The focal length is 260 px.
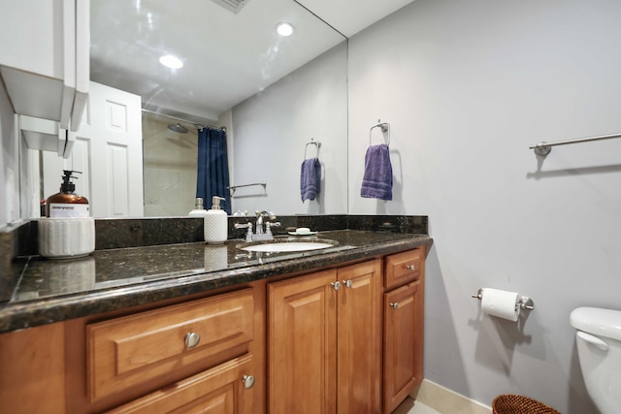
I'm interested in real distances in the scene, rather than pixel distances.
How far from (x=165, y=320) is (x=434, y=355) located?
1456mm

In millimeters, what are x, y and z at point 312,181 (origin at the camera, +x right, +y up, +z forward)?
(17, 176, 1795)

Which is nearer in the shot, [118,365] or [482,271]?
[118,365]

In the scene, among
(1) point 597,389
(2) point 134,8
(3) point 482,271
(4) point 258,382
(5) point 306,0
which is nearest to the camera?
(4) point 258,382

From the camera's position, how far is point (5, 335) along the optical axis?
381 mm

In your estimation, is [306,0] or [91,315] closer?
[91,315]

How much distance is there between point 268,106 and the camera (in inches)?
64.3

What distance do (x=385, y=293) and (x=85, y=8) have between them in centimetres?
128

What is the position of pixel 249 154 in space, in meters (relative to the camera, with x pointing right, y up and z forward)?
(-0.35, 0.30, 1.48)

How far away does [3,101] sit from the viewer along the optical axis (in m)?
0.57

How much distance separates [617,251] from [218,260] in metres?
1.43

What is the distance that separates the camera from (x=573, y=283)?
104 centimetres

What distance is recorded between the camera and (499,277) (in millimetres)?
1222

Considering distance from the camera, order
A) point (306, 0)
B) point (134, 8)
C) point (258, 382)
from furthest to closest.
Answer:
point (306, 0)
point (134, 8)
point (258, 382)

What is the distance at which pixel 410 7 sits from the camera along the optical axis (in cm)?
155

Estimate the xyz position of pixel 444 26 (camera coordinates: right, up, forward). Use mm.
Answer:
(740, 994, 1415)

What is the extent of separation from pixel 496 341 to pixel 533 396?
231mm

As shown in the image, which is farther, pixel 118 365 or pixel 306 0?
pixel 306 0

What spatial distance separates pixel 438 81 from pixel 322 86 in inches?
31.6

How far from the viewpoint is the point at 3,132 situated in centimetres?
56

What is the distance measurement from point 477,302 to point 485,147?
0.77 metres

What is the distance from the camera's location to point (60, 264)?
68 centimetres

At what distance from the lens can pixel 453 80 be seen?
138 centimetres
